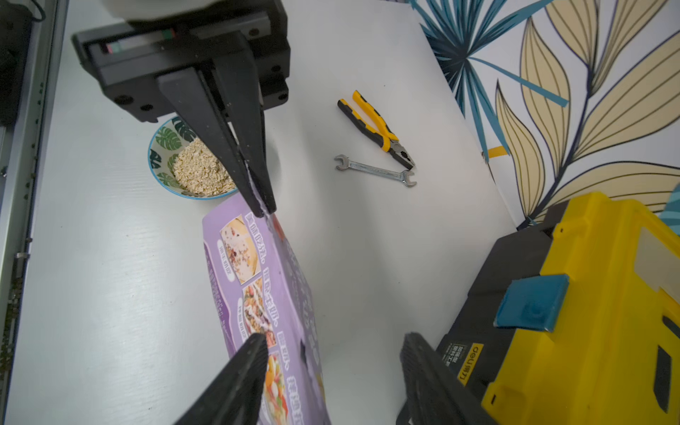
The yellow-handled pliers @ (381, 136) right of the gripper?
Yes
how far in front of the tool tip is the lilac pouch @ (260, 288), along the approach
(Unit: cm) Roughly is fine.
Approximately 6 cm.
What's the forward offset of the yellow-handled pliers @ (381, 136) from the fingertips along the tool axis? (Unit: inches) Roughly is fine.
Roughly 15 in ahead of the tips.
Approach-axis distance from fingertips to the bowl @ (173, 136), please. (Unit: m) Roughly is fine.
0.25 m in the pointing direction.
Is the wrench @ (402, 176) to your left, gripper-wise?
No
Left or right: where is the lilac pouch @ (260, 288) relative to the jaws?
Pretty sure it's left.
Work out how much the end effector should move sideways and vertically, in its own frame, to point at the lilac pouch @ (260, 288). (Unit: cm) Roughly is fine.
Go 5 cm to the left and 3 cm down.
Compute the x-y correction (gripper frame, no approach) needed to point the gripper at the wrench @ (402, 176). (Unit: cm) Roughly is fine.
To line the gripper up with the wrench @ (402, 176) in its own frame, it should move 12 cm to the right and 5 cm down.
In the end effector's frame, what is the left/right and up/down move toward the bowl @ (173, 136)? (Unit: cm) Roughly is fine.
The alignment correction needed for the bowl @ (173, 136) in the gripper's frame is 21 cm to the left and 3 cm up.
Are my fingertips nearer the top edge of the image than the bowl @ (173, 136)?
No.
